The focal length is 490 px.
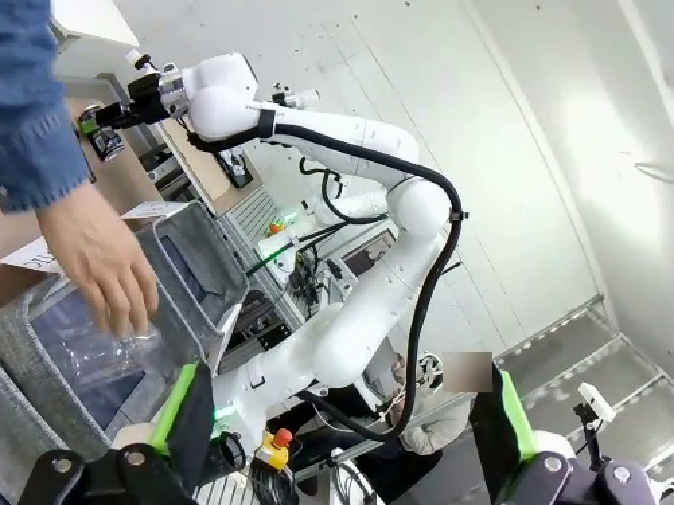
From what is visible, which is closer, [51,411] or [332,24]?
[51,411]

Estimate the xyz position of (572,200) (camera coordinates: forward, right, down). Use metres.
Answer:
(3.453, 1.816, -0.401)

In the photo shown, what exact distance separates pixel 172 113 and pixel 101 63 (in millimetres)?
2748

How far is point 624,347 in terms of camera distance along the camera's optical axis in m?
3.27

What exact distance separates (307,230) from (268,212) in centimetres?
50.9

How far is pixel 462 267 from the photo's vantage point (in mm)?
3721

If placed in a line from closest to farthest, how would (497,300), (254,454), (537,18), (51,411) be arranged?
(51,411)
(254,454)
(537,18)
(497,300)

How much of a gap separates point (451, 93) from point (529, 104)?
1.924 ft

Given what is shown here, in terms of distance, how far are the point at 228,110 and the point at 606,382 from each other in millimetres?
3371

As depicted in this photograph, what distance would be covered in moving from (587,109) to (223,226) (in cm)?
221.3

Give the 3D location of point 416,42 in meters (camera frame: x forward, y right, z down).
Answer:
(3.305, 0.591, -1.530)

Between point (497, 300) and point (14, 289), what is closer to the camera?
point (14, 289)

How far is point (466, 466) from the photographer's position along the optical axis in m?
3.05

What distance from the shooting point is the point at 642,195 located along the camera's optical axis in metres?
2.49

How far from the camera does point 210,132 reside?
2.693 ft

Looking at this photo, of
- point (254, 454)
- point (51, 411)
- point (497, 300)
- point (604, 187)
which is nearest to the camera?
point (51, 411)

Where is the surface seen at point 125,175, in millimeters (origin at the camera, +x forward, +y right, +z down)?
(956, -444, -166)

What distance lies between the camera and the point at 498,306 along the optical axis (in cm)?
380.8

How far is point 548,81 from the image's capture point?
2868 mm

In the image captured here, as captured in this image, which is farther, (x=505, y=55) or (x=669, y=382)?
(x=505, y=55)

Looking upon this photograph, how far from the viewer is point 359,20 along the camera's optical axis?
327.5 centimetres

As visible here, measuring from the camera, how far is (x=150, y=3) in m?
3.14

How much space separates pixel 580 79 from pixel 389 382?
6.669 ft
